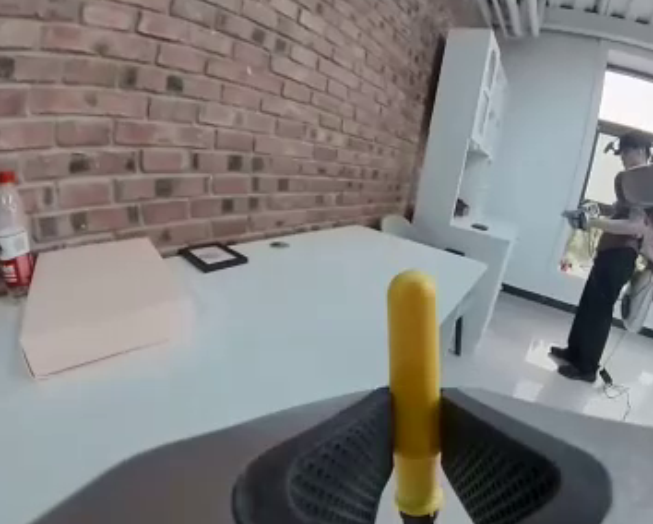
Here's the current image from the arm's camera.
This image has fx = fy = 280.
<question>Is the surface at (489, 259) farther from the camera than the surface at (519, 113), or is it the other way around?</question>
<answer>the surface at (519, 113)</answer>
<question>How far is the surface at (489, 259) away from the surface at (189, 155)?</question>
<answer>146 cm</answer>
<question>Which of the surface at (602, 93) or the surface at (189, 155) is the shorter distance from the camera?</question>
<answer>the surface at (189, 155)</answer>
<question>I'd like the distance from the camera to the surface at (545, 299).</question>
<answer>217 cm</answer>
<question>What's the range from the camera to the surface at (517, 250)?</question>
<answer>228 cm</answer>
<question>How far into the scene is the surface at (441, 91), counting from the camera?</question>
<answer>134 cm</answer>
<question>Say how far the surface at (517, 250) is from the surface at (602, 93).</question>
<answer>180 cm</answer>
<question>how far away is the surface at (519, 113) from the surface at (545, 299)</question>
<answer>190 cm</answer>
